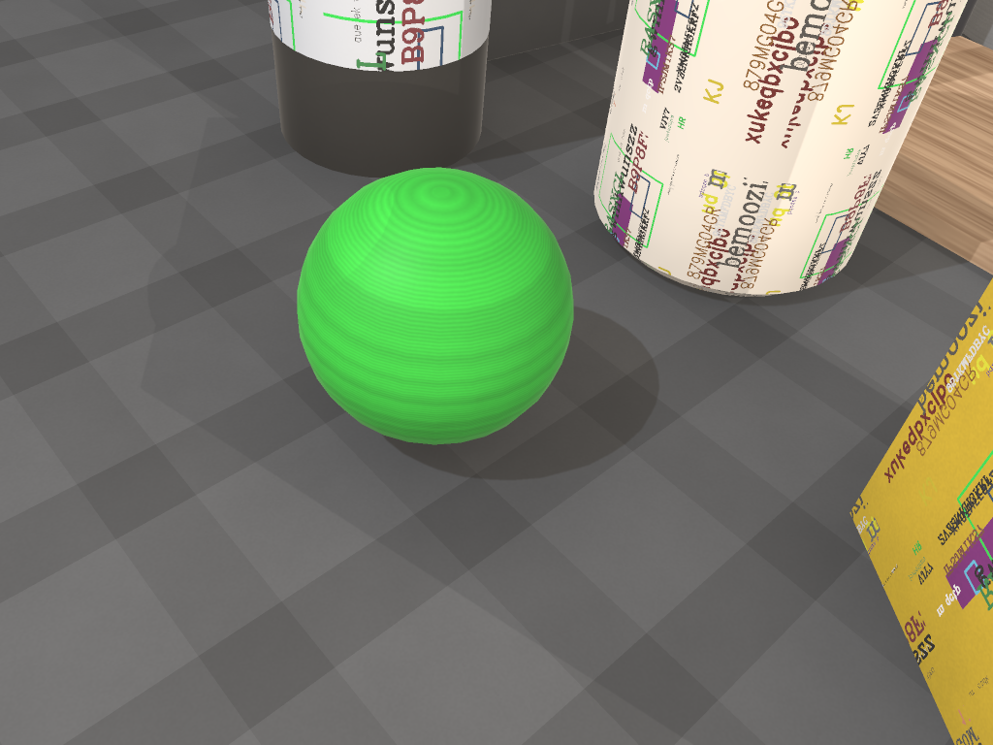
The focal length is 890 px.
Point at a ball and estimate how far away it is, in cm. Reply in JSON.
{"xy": [434, 306], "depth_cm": 18.5}
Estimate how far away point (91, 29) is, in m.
0.375
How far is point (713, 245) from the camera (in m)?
0.266
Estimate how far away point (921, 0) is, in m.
0.215
